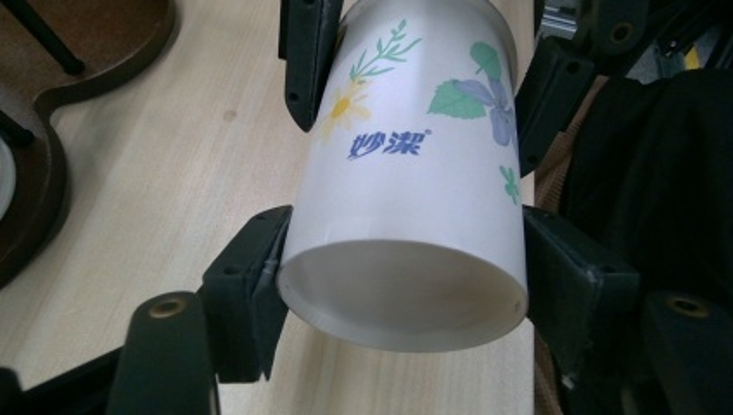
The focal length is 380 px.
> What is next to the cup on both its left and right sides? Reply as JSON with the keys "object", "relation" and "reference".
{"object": "dark gripper fingers", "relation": "next to", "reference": "cup"}
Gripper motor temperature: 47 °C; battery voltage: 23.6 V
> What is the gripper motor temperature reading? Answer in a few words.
47 °C
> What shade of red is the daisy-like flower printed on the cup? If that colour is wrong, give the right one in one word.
Yellow
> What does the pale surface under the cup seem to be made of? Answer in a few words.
Light wood or wood laminate
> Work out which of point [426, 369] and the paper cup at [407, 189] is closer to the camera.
the paper cup at [407, 189]
